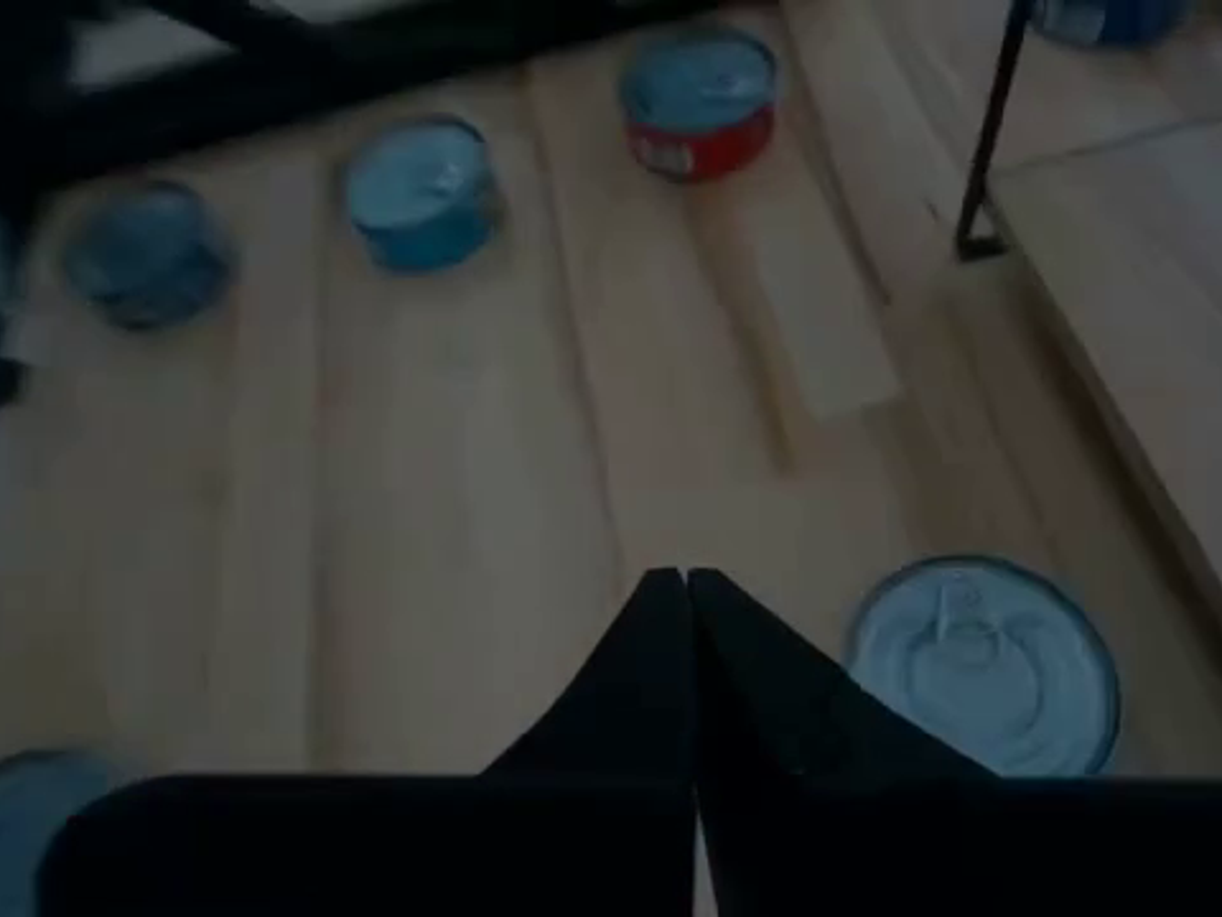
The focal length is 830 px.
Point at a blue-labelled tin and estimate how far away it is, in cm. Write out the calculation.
Pixel: (423, 199)
Edge pixels: (351, 212), (492, 179)
Span in pixels = sqrt((492 - 351)^2 + (212 - 179)^2) = 145 px
Actual span ≈ 7.7 cm
Distance from the camera = focal length * actual span / span in pixels = 830 * 7.7 / 145 = 44.1 cm
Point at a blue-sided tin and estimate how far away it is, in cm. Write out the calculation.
Pixel: (146, 253)
Edge pixels: (89, 298), (212, 216)
Span in pixels = sqrt((212 - 89)^2 + (298 - 216)^2) = 148 px
Actual span ≈ 7.9 cm
Distance from the camera = focal length * actual span / span in pixels = 830 * 7.9 / 148 = 44.3 cm
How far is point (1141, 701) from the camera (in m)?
0.286
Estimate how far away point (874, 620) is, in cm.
28.7
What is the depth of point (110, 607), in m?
0.379
